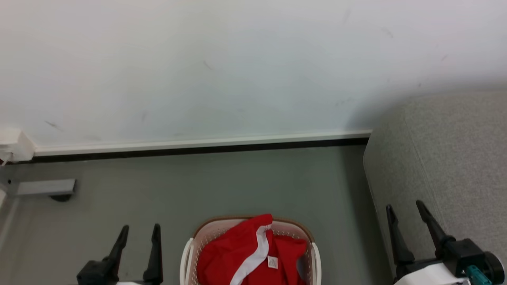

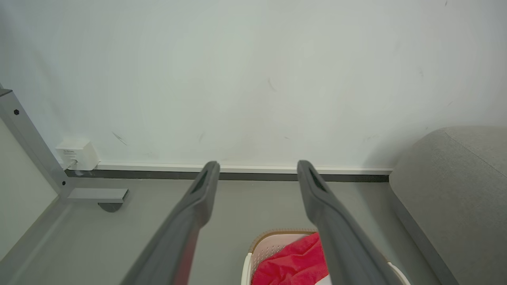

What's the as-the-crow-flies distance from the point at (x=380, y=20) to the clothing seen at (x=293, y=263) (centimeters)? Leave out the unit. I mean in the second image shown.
60.1
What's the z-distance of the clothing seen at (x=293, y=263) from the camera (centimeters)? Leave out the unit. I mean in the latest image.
39.3
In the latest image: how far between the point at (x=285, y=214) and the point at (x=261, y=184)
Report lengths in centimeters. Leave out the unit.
14.9
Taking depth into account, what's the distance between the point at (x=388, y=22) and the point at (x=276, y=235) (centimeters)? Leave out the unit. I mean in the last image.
58.0
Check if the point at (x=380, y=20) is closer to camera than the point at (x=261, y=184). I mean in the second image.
yes
